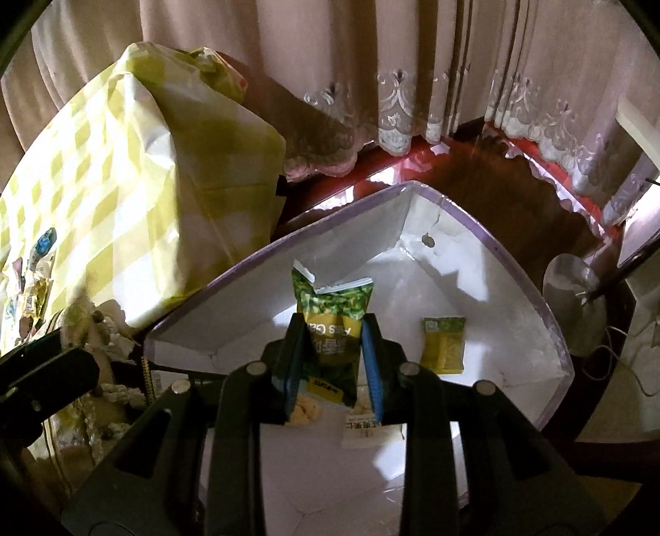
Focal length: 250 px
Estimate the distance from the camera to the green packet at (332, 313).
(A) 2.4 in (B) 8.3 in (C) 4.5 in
(C) 4.5 in
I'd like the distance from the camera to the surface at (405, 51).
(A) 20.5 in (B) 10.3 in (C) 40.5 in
(A) 20.5 in
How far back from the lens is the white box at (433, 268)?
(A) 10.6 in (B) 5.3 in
(A) 10.6 in
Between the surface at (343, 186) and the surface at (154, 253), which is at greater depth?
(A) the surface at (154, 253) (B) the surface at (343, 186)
(B) the surface at (343, 186)
